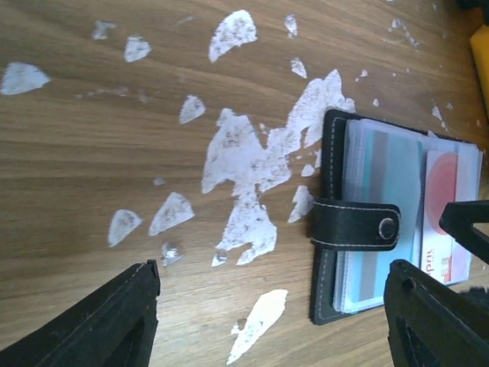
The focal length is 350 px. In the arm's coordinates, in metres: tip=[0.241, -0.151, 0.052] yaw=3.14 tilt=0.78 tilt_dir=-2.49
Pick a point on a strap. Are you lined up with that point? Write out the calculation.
Strap: at (357, 224)
Where the gripper would land if it went straight down: (199, 251)
Offset right in the picture ≈ 0.066 m
Offset up in the picture ≈ 0.004 m
Picture right, in the arm's axes = (cos(yaw), sin(yaw)) = (cos(3.14), sin(3.14)) = (-1.000, 0.002)
Picture up, in the arm's axes = (-sin(yaw), cos(yaw)) = (-0.002, -1.000)
Move = offset right × picture right + offset up × picture up = 0.066 × (-1.000, 0.002) + 0.004 × (-0.002, -1.000) = (-0.066, -0.004) m
Target = tip + move = (0.241, -0.151) + (-0.066, -0.004) = (0.175, -0.155) m
Distance to move = √((-0.066)² + (-0.004)²) = 0.066 m
Lined up (within 0.02 m)? 0.066 ≥ 0.02, so no
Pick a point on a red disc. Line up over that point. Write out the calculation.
Red disc: at (441, 181)
Where the gripper would land if it went straight down: (199, 251)
Offset right in the picture ≈ 0.161 m
Offset up in the picture ≈ 0.017 m
Picture right, in the arm's axes = (cos(yaw), sin(yaw)) = (cos(3.14), sin(3.14)) = (-1.000, 0.002)
Picture up, in the arm's axes = (-sin(yaw), cos(yaw)) = (-0.002, -1.000)
Move = offset right × picture right + offset up × picture up = 0.161 × (-1.000, 0.002) + 0.017 × (-0.002, -1.000) = (-0.161, -0.017) m
Target = tip + move = (0.241, -0.151) + (-0.161, -0.017) = (0.080, -0.168) m
Distance to move = √((-0.161)² + (-0.017)²) = 0.162 m
Already lined up (within 0.02 m)? 0.162 ≥ 0.02, so no
